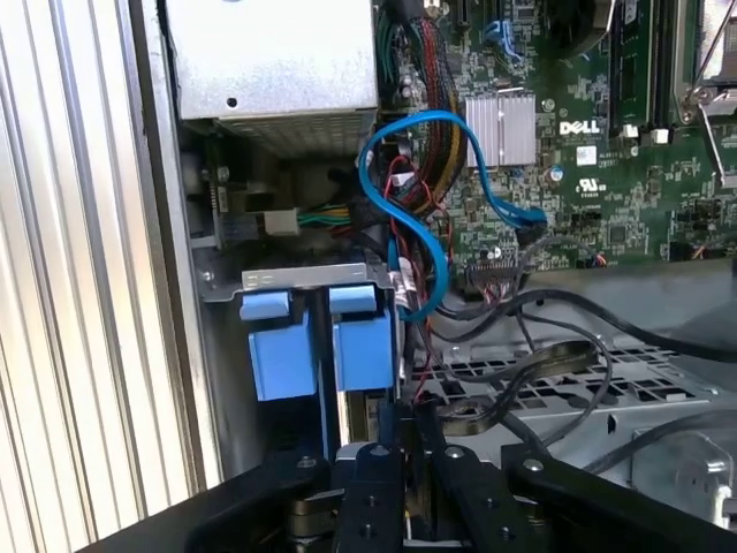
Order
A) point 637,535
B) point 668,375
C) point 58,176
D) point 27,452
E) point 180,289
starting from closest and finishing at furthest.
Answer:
point 637,535 < point 180,289 < point 668,375 < point 58,176 < point 27,452

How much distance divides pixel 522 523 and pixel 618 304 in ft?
0.99

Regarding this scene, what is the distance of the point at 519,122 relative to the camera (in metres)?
0.28

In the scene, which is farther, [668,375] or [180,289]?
[668,375]

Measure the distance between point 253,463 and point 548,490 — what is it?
0.549 ft

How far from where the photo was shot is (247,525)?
0.286 feet

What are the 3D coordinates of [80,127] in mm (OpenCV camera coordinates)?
(-188, -102, 295)

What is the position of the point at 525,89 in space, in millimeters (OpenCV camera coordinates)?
(100, -122, 286)

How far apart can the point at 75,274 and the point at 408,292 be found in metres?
0.24

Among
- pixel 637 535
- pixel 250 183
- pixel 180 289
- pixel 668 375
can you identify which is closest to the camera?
pixel 637 535

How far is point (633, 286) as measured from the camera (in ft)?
1.08

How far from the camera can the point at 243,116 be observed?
14.3 centimetres

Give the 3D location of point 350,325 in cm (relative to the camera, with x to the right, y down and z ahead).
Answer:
(-0.6, 1.5, 16.5)

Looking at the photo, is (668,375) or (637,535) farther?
(668,375)

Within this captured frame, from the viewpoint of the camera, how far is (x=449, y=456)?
104 mm

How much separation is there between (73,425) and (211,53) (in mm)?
302

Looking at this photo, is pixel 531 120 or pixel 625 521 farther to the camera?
pixel 531 120

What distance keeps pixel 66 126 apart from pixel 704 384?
16.69 inches

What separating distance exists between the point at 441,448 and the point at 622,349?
0.27 m

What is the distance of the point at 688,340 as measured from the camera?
0.896 feet

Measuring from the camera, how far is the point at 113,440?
32.8cm

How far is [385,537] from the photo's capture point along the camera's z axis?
7.3 cm

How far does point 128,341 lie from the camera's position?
31.8 cm
